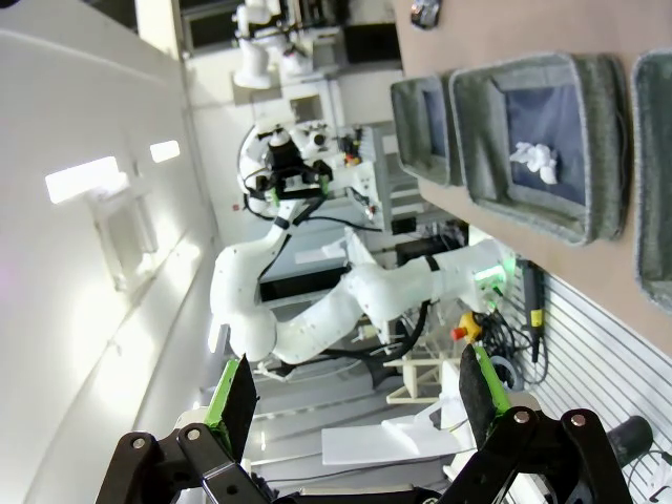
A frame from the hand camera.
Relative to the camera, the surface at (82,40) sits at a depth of 2.40 m.
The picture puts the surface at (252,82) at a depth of 1.98 m.
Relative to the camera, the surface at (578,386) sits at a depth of 0.69 m.
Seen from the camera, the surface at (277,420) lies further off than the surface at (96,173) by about 1.18 m.
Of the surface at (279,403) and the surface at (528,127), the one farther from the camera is the surface at (279,403).
